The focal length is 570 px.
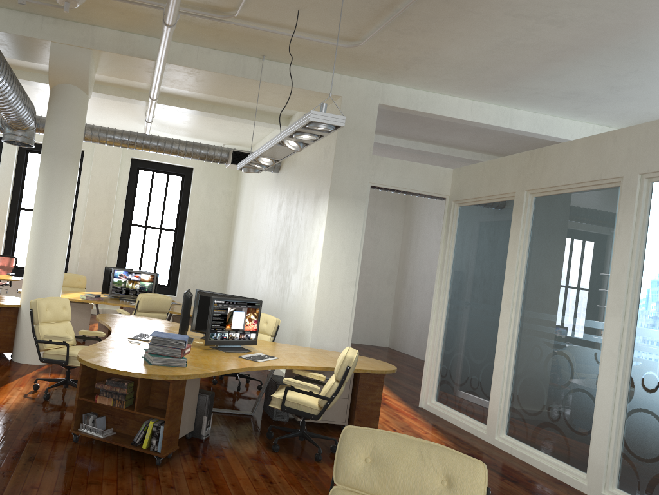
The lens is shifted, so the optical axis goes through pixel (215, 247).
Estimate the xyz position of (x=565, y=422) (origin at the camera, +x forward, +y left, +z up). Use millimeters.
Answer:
(5668, -3475, -1735)

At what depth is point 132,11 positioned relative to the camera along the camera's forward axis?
6.72 m

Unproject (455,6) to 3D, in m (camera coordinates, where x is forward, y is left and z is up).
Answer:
(5.58, -2.35, 2.36)

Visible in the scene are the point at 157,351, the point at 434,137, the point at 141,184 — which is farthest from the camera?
the point at 141,184

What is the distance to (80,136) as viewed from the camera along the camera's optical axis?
769 centimetres

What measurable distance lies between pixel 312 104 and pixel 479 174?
2.51m

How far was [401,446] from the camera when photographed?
95.4 inches

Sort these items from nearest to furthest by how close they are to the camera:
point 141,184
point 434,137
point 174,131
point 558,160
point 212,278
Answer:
point 558,160, point 434,137, point 174,131, point 212,278, point 141,184

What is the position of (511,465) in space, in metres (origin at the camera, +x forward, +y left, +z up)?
(5.81, -3.02, -2.22)

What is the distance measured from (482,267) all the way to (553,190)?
4.70ft

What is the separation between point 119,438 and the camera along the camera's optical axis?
472 cm

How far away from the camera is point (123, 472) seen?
14.0ft

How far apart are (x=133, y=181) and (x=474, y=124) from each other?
847 cm

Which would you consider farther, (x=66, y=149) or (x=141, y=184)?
(x=141, y=184)

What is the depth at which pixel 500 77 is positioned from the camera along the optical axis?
7.22 meters

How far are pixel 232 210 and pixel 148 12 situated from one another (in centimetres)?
825

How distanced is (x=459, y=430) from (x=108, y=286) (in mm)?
6277

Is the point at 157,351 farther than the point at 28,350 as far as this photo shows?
No

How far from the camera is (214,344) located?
5.91 metres

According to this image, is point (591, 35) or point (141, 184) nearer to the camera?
point (591, 35)

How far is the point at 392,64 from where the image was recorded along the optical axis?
23.8ft

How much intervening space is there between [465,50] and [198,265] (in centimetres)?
903

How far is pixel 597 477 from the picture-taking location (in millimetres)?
5134
